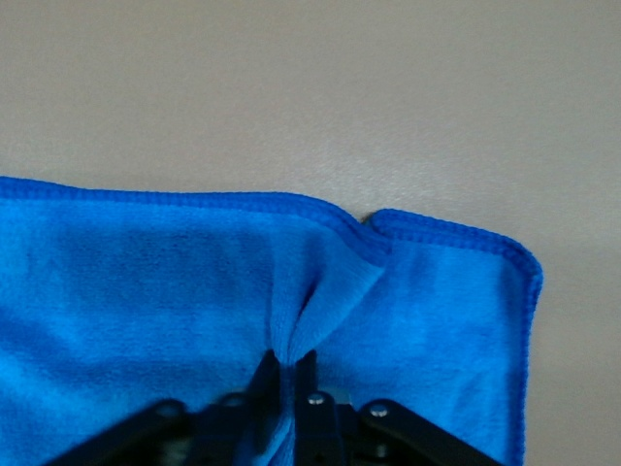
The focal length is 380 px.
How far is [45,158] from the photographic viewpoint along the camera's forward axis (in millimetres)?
141

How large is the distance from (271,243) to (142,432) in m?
0.075

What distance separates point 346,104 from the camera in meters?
0.148

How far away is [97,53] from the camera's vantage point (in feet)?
0.465

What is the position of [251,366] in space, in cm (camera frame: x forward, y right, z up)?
(14.8, -2.4, -5.2)

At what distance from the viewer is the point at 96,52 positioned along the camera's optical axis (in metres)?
0.142

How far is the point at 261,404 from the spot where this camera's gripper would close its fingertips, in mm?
43

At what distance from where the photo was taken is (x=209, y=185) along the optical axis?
0.146 meters

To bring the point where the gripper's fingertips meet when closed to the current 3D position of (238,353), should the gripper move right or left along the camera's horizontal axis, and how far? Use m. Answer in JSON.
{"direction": "left", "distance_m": 0.019}

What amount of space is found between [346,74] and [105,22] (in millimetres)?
94

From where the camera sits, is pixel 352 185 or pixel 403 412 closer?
pixel 403 412

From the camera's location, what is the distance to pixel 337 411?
0.115 metres

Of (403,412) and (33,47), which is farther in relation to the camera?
(33,47)

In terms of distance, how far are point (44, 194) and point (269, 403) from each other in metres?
0.116

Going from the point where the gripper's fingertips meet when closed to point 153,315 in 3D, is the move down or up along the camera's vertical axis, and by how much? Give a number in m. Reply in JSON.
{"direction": "up", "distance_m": 0.028}

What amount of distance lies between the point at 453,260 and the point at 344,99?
0.256ft

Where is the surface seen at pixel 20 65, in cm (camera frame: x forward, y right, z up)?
(14.0, -11.0, 6.4)

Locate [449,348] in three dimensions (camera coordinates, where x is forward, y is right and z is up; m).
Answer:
(0.154, 0.056, -0.047)

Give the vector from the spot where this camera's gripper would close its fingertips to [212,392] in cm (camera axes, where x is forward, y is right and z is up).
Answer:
(-1.6, -2.9, -0.3)

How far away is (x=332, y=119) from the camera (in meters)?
0.148

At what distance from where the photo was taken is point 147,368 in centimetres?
14.6

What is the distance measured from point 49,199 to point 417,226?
0.472 ft

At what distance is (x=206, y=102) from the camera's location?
0.474 ft

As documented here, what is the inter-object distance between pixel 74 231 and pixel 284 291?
8.5 cm
